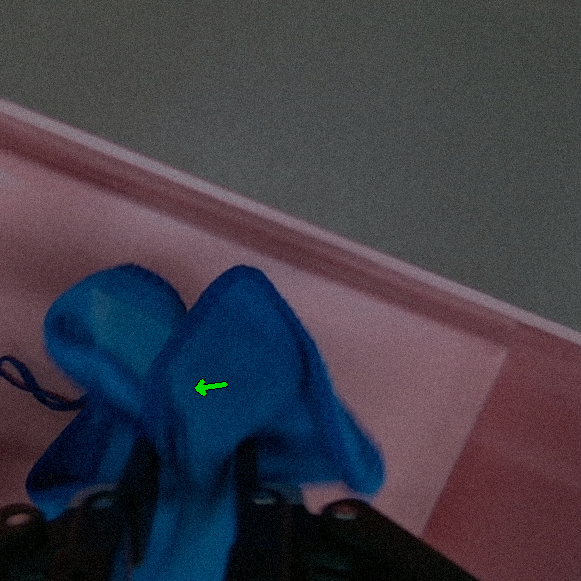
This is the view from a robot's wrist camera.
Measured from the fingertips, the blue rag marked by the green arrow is 3.1 cm away.
